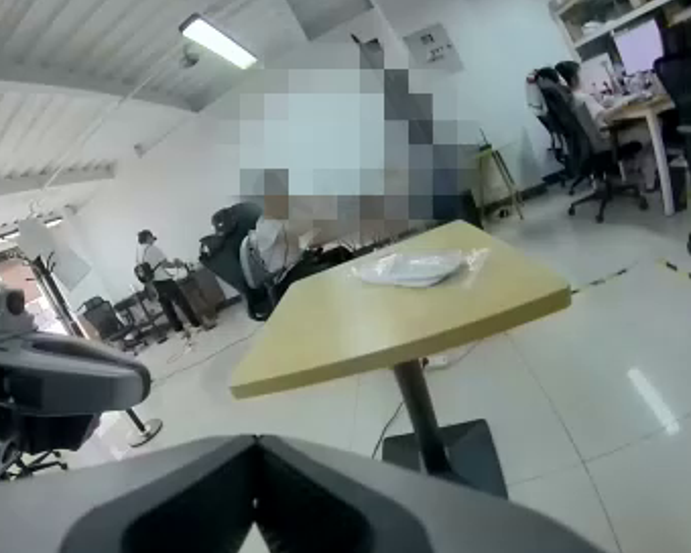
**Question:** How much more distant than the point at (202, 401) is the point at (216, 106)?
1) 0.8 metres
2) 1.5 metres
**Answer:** 2

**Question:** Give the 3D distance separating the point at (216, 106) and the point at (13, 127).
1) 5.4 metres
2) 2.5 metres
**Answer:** 2

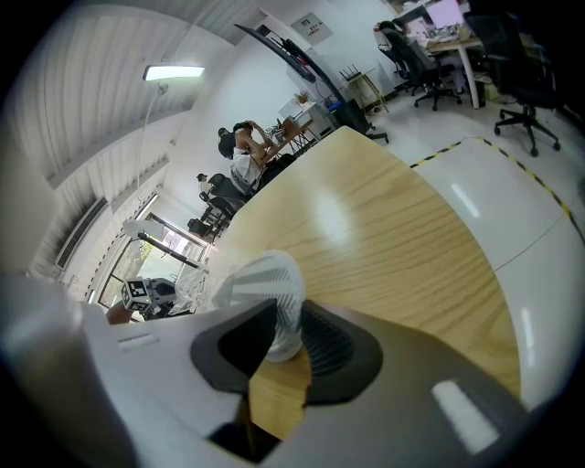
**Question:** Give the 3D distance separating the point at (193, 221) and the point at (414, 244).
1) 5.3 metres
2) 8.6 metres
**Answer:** 1

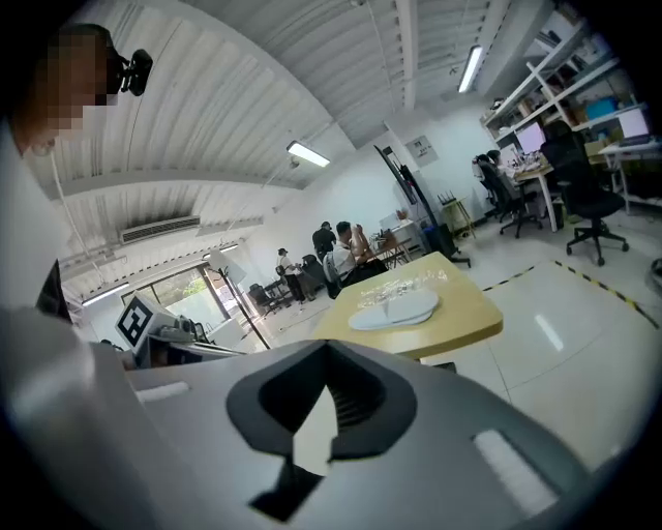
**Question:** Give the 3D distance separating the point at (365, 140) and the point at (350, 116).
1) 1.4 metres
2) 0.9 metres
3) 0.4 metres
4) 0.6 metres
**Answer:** 2

